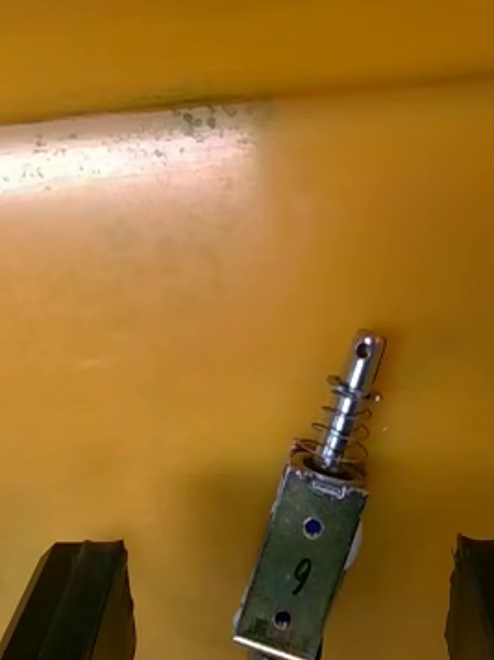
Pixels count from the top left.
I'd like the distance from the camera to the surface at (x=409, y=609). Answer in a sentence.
Relative to the camera, the surface at (x=409, y=609) sits at a depth of 13.7 centimeters.
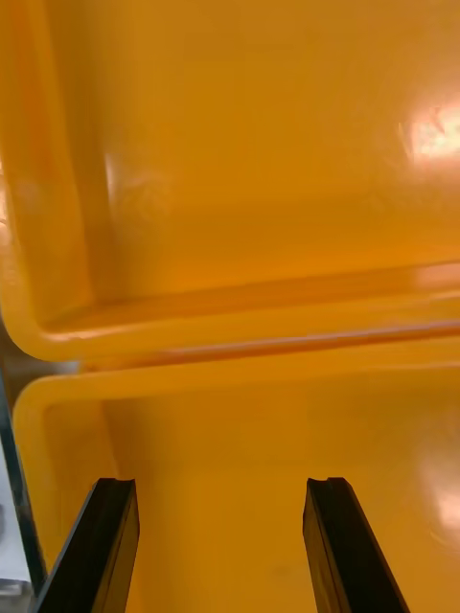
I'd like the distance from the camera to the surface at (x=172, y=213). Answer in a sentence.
Relative to the camera, the surface at (x=172, y=213) sits at a depth of 23.5 centimeters.
